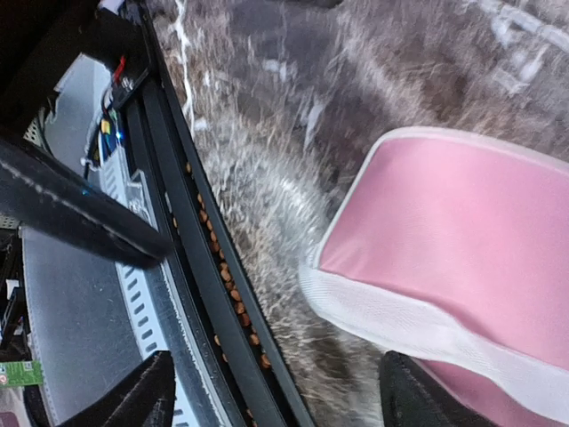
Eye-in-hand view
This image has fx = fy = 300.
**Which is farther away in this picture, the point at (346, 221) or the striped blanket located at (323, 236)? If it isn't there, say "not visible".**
not visible

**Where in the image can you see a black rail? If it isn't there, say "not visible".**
(191, 258)

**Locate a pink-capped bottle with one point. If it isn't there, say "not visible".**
not visible

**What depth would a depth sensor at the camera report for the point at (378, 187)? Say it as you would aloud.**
One hundred fourteen millimetres

